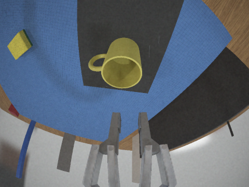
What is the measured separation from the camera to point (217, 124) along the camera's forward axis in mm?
362

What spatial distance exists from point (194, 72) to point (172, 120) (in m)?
0.473

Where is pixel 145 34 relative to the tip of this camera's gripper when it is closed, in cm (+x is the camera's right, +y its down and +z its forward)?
(4.1, -16.0, 9.7)

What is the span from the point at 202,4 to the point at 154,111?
0.425m

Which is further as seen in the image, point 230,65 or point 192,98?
point 192,98

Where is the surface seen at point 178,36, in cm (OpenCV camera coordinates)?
(12.7, -13.7, 21.5)

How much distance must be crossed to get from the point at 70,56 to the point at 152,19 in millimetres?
234

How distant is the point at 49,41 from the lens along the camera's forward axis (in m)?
0.229

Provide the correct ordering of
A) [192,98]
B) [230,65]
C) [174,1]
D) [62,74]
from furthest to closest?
[192,98] → [230,65] → [62,74] → [174,1]

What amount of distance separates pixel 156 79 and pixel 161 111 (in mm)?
577

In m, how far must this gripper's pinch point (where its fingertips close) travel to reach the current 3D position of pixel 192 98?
0.595

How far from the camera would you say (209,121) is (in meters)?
0.407

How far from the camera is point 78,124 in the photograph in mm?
615

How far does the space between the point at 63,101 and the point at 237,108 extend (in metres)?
0.764

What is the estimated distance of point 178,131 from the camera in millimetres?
594

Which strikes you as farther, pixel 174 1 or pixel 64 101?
pixel 64 101

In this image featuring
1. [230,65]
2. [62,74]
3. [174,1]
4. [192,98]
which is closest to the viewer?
[174,1]

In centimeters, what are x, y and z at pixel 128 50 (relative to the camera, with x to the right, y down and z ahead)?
(0.8, -7.8, 18.8)

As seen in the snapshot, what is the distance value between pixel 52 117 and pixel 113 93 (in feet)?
1.594

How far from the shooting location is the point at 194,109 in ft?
1.731

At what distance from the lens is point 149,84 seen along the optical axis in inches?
13.33

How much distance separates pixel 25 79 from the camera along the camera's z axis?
0.337m

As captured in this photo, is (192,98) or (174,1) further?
(192,98)

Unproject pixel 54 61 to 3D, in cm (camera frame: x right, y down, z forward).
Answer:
(-21.8, -9.8, 28.0)

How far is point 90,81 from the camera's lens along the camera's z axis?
34.0 centimetres

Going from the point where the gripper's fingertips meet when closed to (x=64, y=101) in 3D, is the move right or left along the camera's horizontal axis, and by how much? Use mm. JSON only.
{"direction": "left", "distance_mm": 277}
